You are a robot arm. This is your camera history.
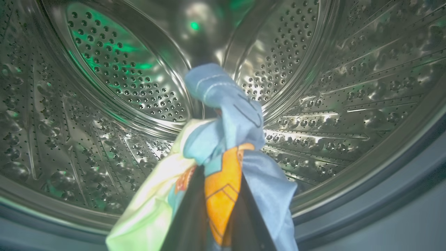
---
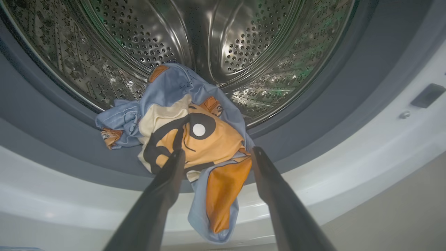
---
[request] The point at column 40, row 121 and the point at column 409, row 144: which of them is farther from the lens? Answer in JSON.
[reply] {"result": "point at column 409, row 144"}
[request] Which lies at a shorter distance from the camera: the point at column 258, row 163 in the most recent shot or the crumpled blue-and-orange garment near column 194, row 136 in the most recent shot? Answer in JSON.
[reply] {"result": "point at column 258, row 163 in the most recent shot"}
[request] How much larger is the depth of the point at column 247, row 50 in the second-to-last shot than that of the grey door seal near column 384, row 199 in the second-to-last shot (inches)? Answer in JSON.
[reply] {"result_in": 8.1}
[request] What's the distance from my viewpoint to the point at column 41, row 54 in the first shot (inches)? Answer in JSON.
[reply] {"result_in": 9.9}
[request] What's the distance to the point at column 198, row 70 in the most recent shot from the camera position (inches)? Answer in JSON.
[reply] {"result_in": 18.6}
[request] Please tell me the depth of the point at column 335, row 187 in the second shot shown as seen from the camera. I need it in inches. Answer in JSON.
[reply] {"result_in": 8.5}
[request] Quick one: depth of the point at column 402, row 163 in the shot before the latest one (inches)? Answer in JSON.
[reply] {"result_in": 4.8}
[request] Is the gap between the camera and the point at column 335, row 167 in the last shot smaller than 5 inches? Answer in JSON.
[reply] {"result": false}
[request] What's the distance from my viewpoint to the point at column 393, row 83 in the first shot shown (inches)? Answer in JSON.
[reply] {"result_in": 9.0}
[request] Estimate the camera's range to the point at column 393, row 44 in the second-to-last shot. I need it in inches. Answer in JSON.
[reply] {"result_in": 9.0}
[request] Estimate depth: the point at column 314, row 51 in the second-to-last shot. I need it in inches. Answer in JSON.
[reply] {"result_in": 13.7}
